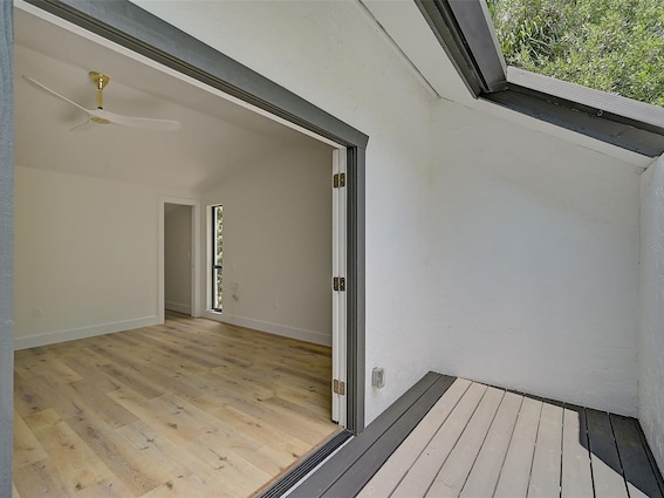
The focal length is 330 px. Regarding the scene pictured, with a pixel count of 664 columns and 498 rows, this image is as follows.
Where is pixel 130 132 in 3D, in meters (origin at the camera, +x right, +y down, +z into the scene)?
(-2.26, -1.29, 3.58)

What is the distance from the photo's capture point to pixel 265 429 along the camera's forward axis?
222 cm

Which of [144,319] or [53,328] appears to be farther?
[144,319]

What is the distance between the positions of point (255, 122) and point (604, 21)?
3.46 m

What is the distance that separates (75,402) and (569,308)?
4008 millimetres

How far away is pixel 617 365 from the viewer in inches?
100

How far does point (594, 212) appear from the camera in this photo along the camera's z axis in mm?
2612

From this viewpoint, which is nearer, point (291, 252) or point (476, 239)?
point (476, 239)

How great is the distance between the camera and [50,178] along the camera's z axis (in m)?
4.02

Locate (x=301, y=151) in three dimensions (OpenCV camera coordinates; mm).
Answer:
(-418, -1307, 4408)

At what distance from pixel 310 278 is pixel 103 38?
3.54m

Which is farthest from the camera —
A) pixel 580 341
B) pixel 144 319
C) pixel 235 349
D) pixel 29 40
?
pixel 144 319

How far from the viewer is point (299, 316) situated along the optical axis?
4.48 meters

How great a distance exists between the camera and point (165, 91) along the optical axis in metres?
2.99

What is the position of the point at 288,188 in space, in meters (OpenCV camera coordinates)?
(-0.61, -0.85, 4.55)

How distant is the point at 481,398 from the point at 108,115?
376 cm

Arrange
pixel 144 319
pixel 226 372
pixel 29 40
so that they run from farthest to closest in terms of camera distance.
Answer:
pixel 144 319, pixel 226 372, pixel 29 40

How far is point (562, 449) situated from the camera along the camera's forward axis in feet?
6.88

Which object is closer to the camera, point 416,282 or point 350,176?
point 350,176

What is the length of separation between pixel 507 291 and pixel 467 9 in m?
2.16

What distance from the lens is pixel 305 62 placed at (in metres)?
1.78

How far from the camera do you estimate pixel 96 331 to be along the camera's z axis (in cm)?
449

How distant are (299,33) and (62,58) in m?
1.94
